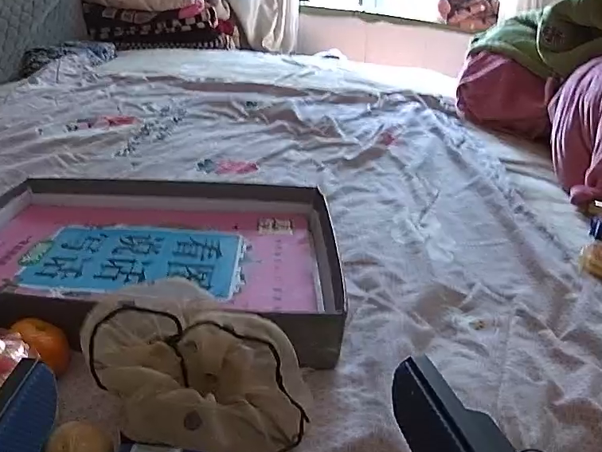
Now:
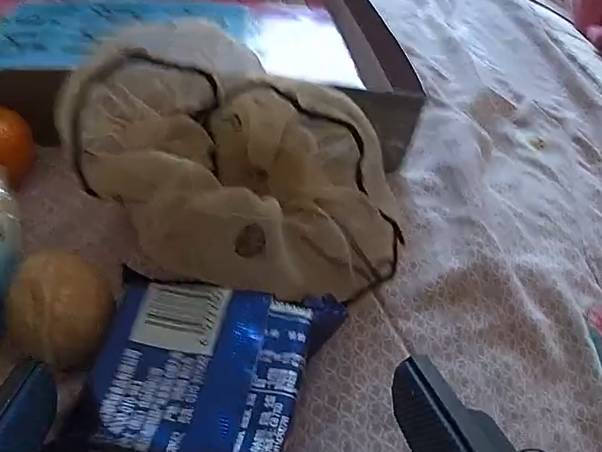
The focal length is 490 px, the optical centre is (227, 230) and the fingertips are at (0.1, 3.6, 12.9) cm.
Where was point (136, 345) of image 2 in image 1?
out of view
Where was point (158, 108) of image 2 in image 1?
[143, 337]
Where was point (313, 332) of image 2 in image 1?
out of view
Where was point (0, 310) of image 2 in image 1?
out of view
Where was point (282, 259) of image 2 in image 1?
[216, 432]
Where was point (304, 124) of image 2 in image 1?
[244, 344]
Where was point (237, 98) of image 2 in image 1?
[193, 330]
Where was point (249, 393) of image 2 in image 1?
out of view
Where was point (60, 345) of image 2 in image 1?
out of view
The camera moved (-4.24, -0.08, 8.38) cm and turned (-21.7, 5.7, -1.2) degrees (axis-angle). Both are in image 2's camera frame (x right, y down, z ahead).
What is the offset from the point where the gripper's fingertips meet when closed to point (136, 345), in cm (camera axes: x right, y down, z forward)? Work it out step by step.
In image 1: out of view, so can't triangulate
Depth ≈ 12.1 cm
Right of the camera = (x - centre x) * depth / focal length = (136 - 227) * 12.1 / 490 = -2.2 cm
Down from the camera = (y - centre y) * depth / focal length = (345 - 230) * 12.1 / 490 = 2.8 cm
From the fingertips = (right, down, depth) - fingertips = (-2.2, 2.8, 12.1) - (0.1, 3.6, 12.9) = (-2.3, -0.8, -0.8) cm
Would the fingertips close on that exact spot? maybe
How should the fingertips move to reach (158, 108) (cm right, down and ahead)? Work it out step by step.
In image 1: (143, 337)
Lens distortion: small
With the camera's turn undone = (143, 337) rotated by (21.7, -5.7, 1.2) degrees = (92, 147)
Parallax in x = 92 - 158 = -66 px
Pixels from centre = 92 - 227 = -135 px
Depth = (focal length * move right - pixels from centre * move ahead) / parallax = (490 * (-4.24) - (-135) * 8.38) / (-66) = (-2077.6 - (-1131.3)) / (-66) = -946.3 / (-66) = 14.3 cm
Right of the camera = (x - centre x) * depth / focal length = (158 - 227) * 14.3 / 490 = -2.0 cm
Down from the camera = (y - centre y) * depth / focal length = (108 - 230) * 14.3 / 490 = -3.6 cm
From the fingertips = (right, down, depth) - fingertips = (-2.0, -3.6, 14.3) - (0.1, 3.6, 12.9) = (-2.1, -7.2, 1.4) cm
Would the fingertips close on that exact spot? no
